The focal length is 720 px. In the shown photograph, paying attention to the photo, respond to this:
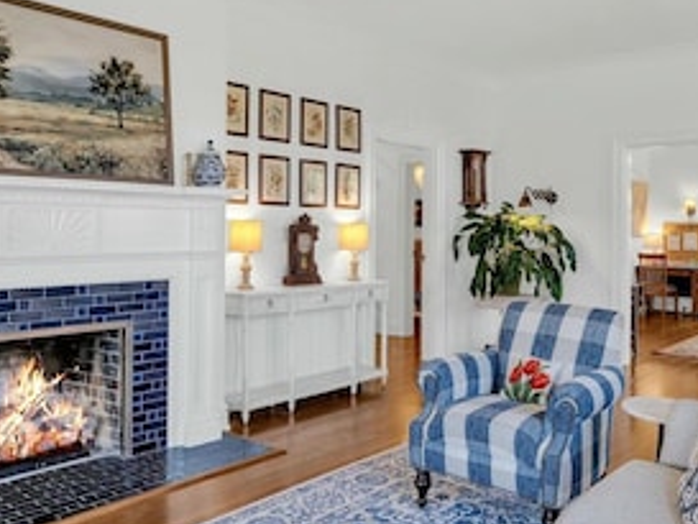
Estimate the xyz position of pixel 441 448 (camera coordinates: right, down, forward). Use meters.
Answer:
(0.41, 0.80, 3.18)

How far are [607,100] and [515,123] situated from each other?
3.07 feet

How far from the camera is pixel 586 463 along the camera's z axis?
3015mm

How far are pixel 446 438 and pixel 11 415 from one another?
215 centimetres

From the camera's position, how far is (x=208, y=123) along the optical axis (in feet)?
13.9

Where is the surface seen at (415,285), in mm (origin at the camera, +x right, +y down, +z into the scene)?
(899, 281, 9454)

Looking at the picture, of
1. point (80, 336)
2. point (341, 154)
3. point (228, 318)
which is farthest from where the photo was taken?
point (341, 154)

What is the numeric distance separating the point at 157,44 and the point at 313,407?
8.59 feet

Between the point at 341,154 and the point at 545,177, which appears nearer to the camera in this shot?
the point at 341,154

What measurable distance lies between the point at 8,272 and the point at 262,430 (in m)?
1.84

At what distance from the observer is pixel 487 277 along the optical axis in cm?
644

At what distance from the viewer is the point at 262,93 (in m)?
4.96

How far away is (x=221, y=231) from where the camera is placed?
4.30m

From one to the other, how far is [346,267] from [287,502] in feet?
8.03

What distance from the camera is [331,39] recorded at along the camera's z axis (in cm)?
540

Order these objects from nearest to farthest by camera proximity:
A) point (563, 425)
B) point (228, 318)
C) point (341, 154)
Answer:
point (563, 425), point (228, 318), point (341, 154)

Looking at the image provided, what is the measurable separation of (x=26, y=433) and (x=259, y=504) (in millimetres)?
1291

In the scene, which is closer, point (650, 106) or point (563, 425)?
point (563, 425)

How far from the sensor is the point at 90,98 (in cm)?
370

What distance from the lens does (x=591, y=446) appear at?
304 cm

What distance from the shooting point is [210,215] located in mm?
4231

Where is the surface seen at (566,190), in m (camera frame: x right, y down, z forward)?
(2.02, -0.67, 6.55)

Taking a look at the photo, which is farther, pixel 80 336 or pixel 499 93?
pixel 499 93
